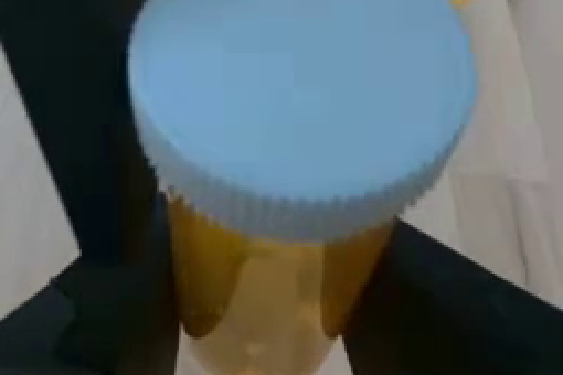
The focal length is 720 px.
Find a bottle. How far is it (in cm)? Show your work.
Pixel: (303, 78)
Edge pixels: (129, 61), (393, 222)
Size in pixels = sqrt((393 - 129)^2 + (222 - 61)^2) = 309 px
Actual size: about 2.3 cm
Depth = focal length * actual size / size in pixels = 720 * 2.3 / 309 = 5.4 cm
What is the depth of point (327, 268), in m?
0.064
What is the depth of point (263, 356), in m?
0.084
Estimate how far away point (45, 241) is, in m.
0.250
